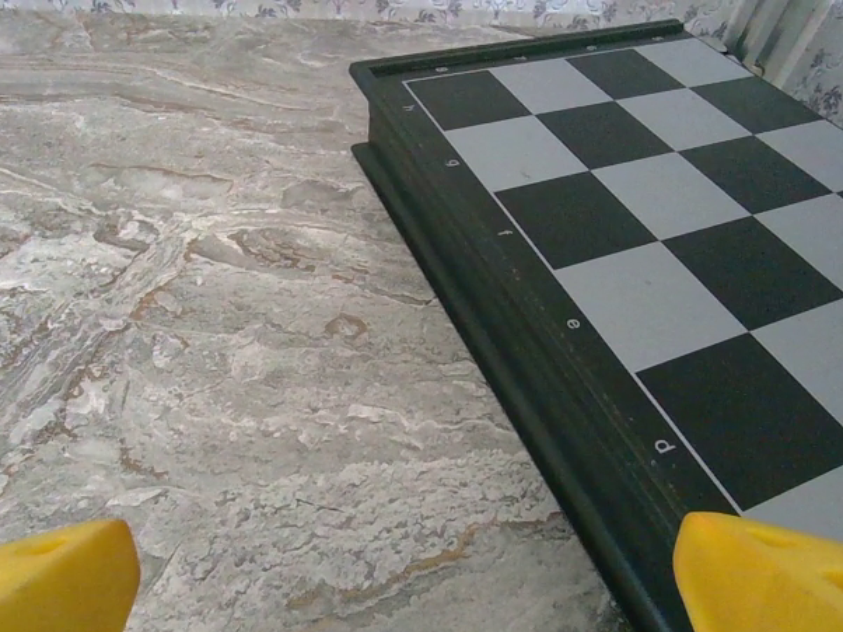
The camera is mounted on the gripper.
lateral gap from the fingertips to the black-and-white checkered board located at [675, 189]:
9.6 cm right
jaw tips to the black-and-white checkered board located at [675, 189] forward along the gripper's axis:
12.7 cm
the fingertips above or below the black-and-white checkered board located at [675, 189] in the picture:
below
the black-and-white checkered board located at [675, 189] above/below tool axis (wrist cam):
3.7 cm up
